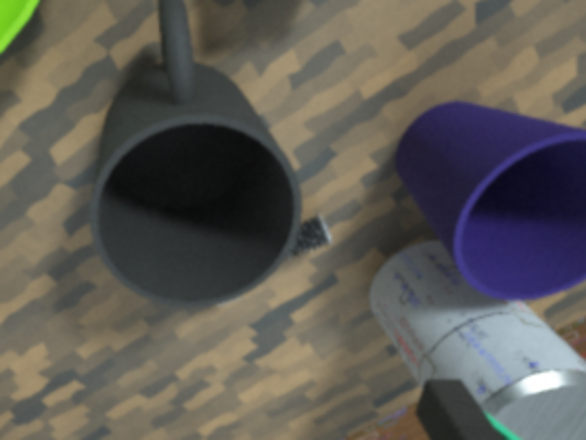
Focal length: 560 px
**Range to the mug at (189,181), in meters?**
Roughly 0.302 metres

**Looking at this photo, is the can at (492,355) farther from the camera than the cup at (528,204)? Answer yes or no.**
No

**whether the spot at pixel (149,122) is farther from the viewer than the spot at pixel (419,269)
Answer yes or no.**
No

